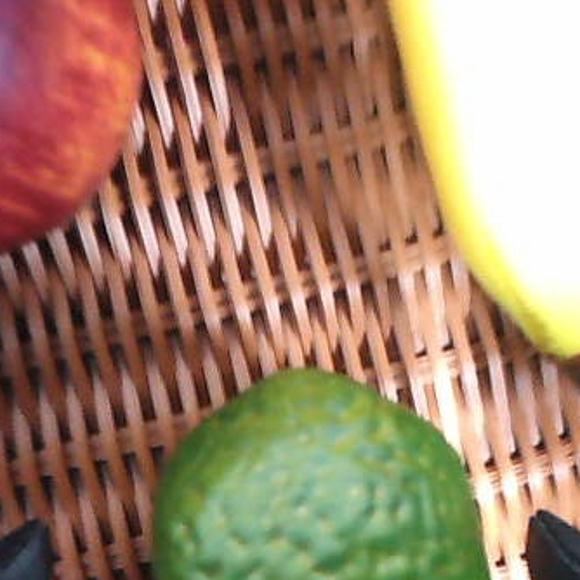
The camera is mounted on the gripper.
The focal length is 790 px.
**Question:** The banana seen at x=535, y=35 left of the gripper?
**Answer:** No.

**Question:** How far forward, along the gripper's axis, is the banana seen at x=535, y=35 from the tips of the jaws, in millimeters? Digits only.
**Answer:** 15

